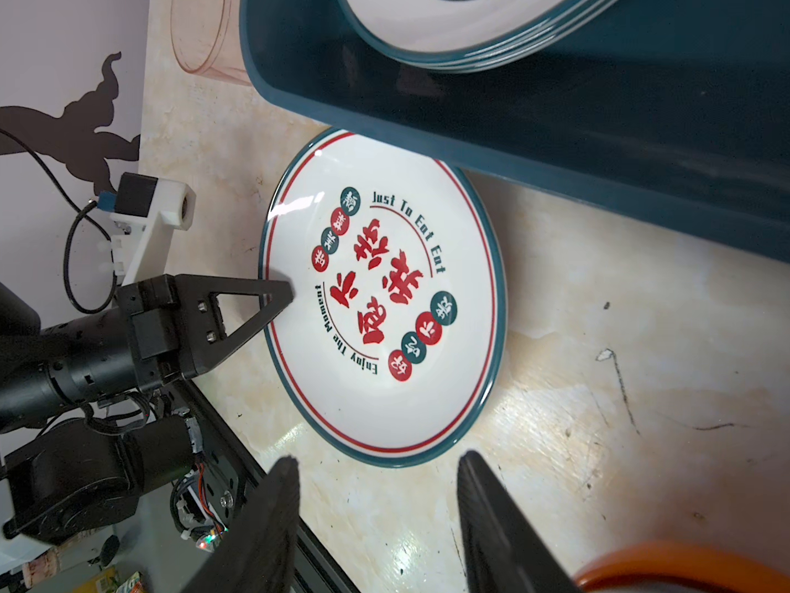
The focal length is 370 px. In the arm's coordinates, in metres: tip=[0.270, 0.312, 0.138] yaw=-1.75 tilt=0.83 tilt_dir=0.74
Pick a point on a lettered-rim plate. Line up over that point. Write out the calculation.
Lettered-rim plate: at (408, 453)
Where the gripper would land: (533, 368)
Gap right in the picture: about -0.064 m
Gap up in the picture: about -0.054 m
Picture right, in the arm's axes = (cos(yaw), sin(yaw)) = (cos(-1.75), sin(-1.75)) = (-0.178, -0.984)
Picture up, in the arm's axes = (-sin(yaw), cos(yaw)) = (0.984, -0.178)
Move = gap right * picture right + gap up * picture up = -0.064 * (-0.178, -0.984) + (-0.054) * (0.984, -0.178) = (-0.042, 0.073) m
Goal = tip + move = (0.270, 0.312) + (-0.042, 0.073) = (0.228, 0.385) m
Distance to move = sqrt((-0.042)^2 + 0.073^2) = 0.084 m
Lined up already (within 0.02 m)? 0.084 >= 0.02, so no
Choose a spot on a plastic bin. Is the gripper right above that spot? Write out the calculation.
Plastic bin: at (721, 113)
Where the gripper would land: (533, 368)
Gap right in the picture: about 0.070 m
Gap up in the picture: about 0.101 m
Picture right, in the arm's axes = (cos(yaw), sin(yaw)) = (cos(-1.75), sin(-1.75)) = (-0.178, -0.984)
Picture up, in the arm's axes = (-sin(yaw), cos(yaw)) = (0.984, -0.178)
Move = gap right * picture right + gap up * picture up = 0.070 * (-0.178, -0.984) + 0.101 * (0.984, -0.178) = (0.087, -0.087) m
Goal = tip + move = (0.270, 0.312) + (0.087, -0.087) = (0.357, 0.225) m
Distance to move = sqrt(0.087^2 + (-0.087)^2) = 0.123 m
Lined up (within 0.02 m)? 0.123 >= 0.02, so no
